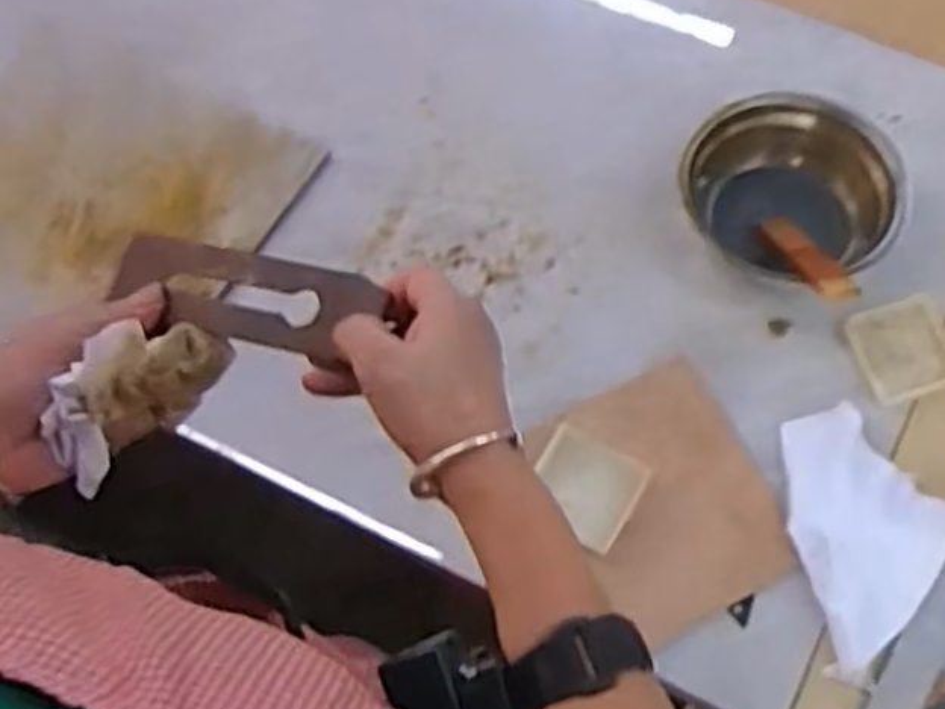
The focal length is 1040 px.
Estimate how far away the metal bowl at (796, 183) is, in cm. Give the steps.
Edges: (678, 184), (907, 184)
True span ≈ 18.0 cm
Span in pixels = 907 - 678 = 229 px
Depth = focal length · true span / span in pixels = 1040 · 18.0 / 229 = 81.7 cm
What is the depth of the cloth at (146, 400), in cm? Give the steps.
Edges: (57, 462), (208, 333)
True span ≈ 9.7 cm
Span in pixels = √((208 - 57)² + (462 - 333)²) = 199 px
Depth = focal length · true span / span in pixels = 1040 · 9.7 / 199 = 50.7 cm
